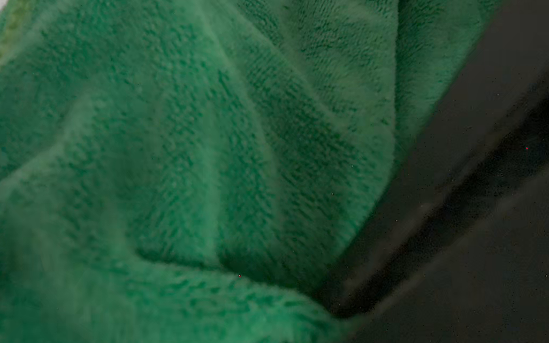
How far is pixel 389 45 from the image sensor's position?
3.89 inches

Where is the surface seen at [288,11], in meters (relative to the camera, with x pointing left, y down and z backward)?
(-0.003, -0.040, -0.100)

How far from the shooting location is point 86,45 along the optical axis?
0.069 metres

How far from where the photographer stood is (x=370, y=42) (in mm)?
98

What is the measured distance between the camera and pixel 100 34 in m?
0.068

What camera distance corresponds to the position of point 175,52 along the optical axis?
67 mm

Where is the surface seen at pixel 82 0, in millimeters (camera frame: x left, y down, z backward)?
(39, -32, -71)

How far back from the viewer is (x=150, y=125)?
64mm

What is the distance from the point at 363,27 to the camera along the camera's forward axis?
0.100m

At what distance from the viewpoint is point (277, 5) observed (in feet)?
0.324

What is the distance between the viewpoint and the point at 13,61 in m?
0.071

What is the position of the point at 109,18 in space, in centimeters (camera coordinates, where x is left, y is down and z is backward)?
(3.2, -2.8, -6.9)
